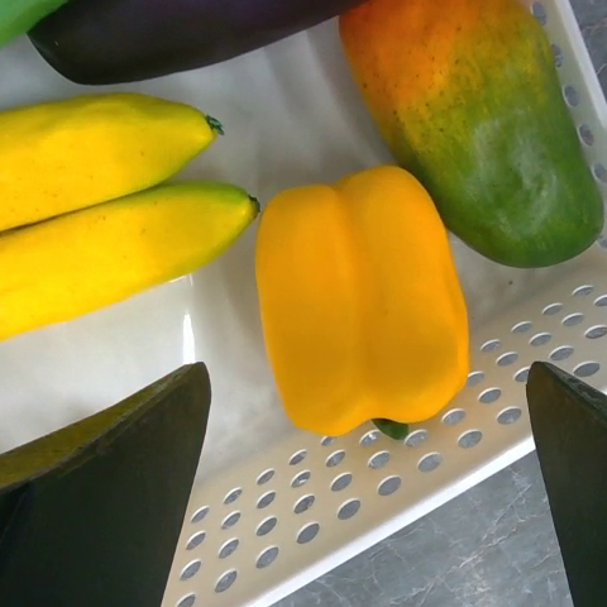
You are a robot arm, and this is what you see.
> In gripper-forward terms, how far away is the pepper at x=361, y=294 from the tips, in inches?
0.8
> Fingertips: closer than 1.2 in to the basket at x=301, y=496? (yes/no)
no
> How far does the eggplant at x=108, y=41 lie from the point of view of this shot, in inches?
6.2
> Relative to the gripper, how far over to the left or right is the eggplant at x=108, y=41, in inches?
left 3.0
